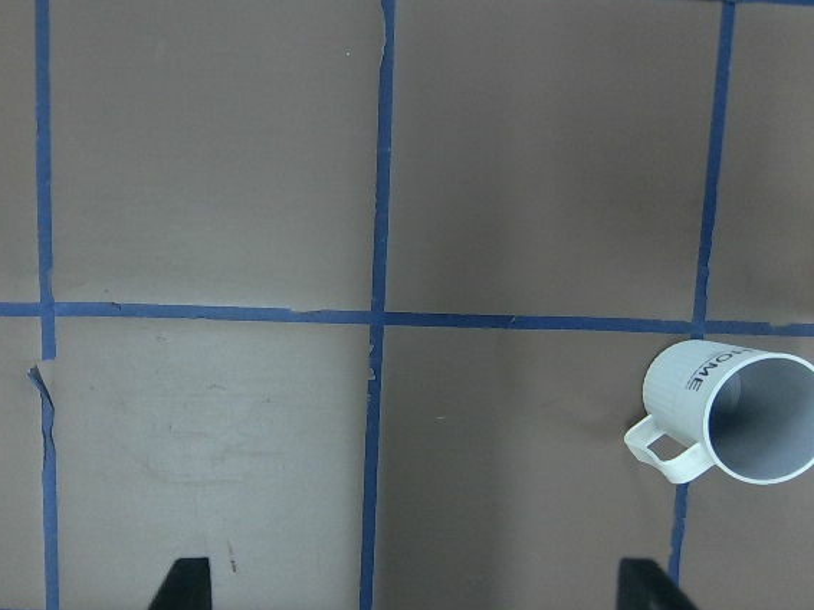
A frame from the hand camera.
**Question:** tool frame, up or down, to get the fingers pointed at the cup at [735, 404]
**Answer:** down

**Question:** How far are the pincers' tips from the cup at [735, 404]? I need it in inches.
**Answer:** 17.1

